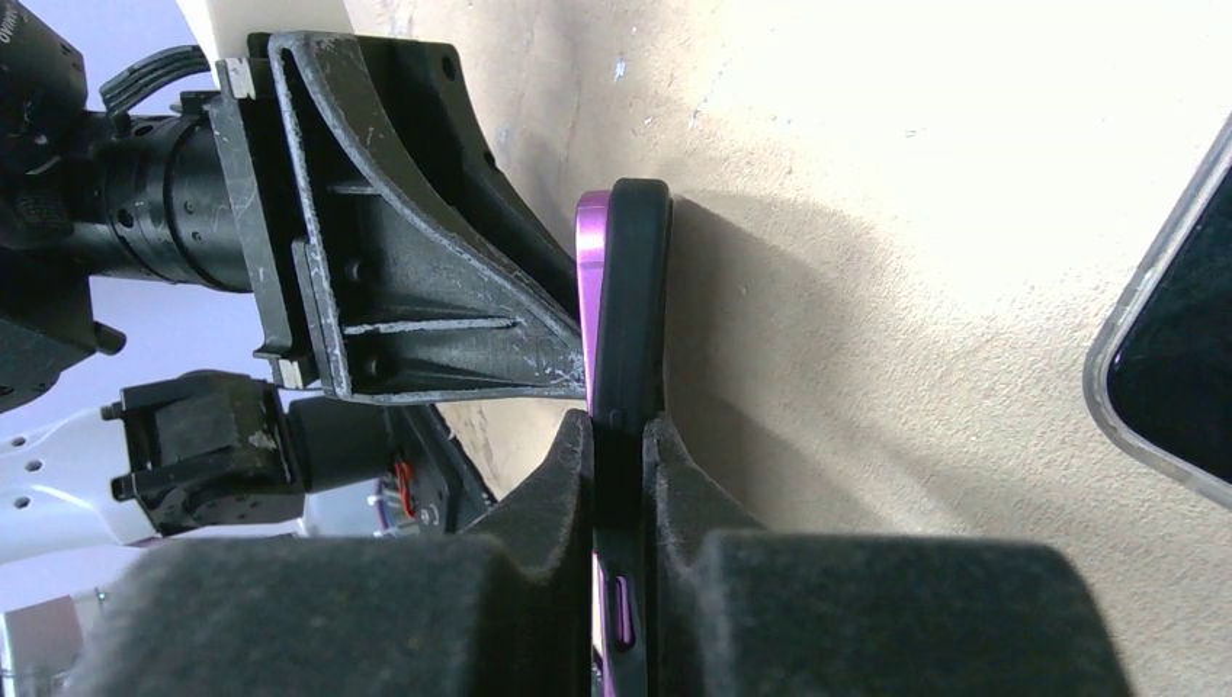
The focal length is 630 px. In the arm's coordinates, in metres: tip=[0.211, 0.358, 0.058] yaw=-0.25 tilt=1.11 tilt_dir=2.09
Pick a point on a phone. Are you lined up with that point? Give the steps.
Phone: pixel (1157, 384)
Going straight down, the gripper lands at: (759, 393)
Gap right in the image ≈ 0.089 m
Gap up in the image ≈ 0.021 m
Image right, in the arm's axes = (cos(yaw), sin(yaw)) = (cos(-0.25), sin(-0.25)) = (0.969, -0.247)
Image up, in the arm's axes = (-sin(yaw), cos(yaw)) = (0.247, 0.969)
Move = gap right × image right + gap up × image up = 0.089 × (0.969, -0.247) + 0.021 × (0.247, 0.969) = (0.091, -0.002) m
New position = tip + move = (0.211, 0.358) + (0.091, -0.002) = (0.302, 0.356) m
Distance to move = √(0.091² + (-0.002)²) = 0.091 m
Lined up (within 0.02 m)? 0.091 ≥ 0.02, so no
